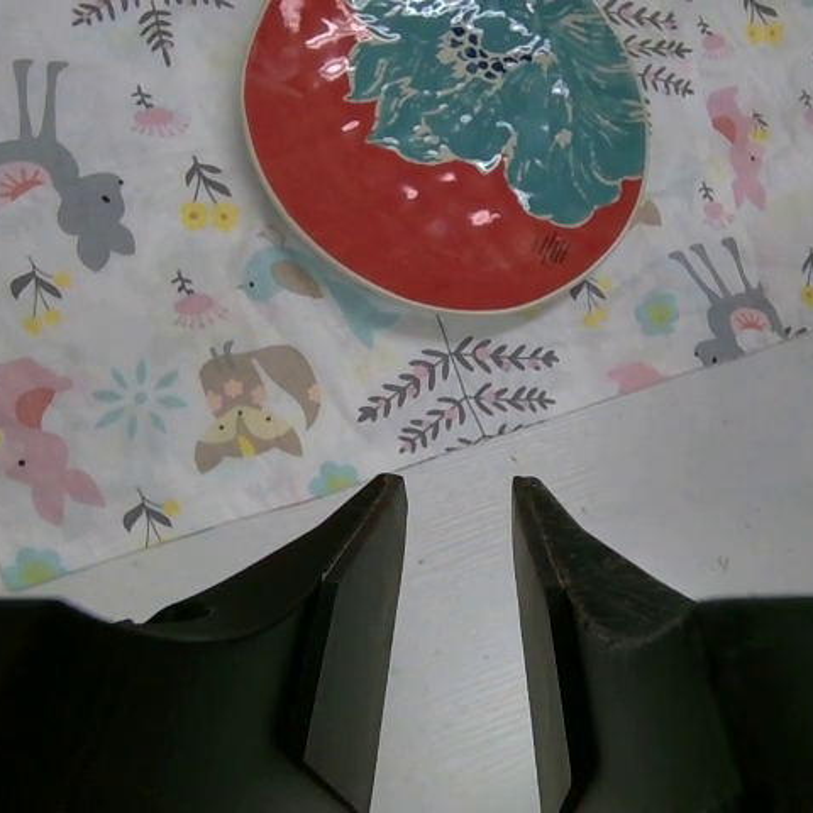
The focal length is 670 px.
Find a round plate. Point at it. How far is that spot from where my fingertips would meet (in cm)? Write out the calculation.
Where the fingertips would meet: pixel (454, 488), depth ≈ 14.9 cm
Round plate: pixel (451, 144), depth ≈ 35.6 cm
Ahead = object depth - fingertip depth = 35.6 - 14.9 = 20.7 cm
Right of the fingertips ≈ -1.0 cm
Down from the fingertips ≈ -16.2 cm
Total distance = √(ahead² + right² + down²) = √(20.7² + (-1.0)² + (-16.2)²) = 26.3 cm
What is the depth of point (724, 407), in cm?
39.1
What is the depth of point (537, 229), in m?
0.358
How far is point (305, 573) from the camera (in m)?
0.089
